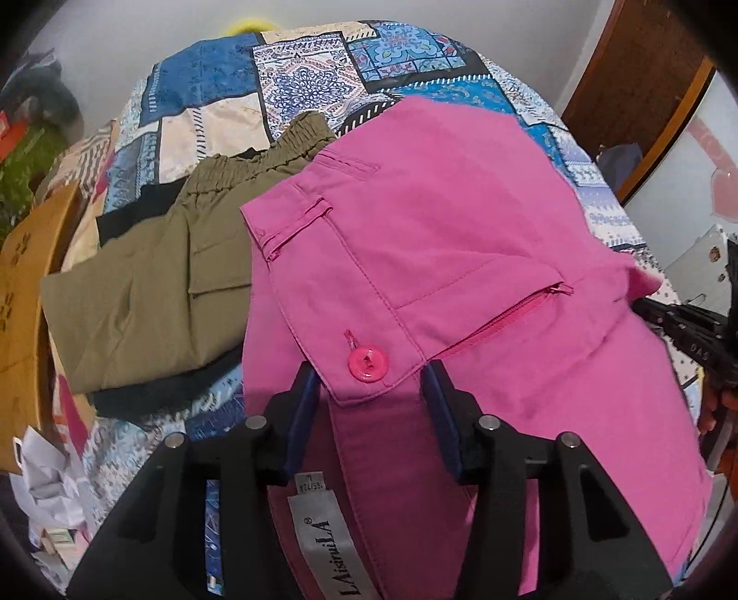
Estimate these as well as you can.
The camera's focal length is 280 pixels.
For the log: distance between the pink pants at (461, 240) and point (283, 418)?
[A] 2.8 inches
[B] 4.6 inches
B
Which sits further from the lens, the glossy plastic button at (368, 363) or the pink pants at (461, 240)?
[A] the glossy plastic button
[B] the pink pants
B
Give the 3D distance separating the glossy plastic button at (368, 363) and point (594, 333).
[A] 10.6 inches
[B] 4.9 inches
B
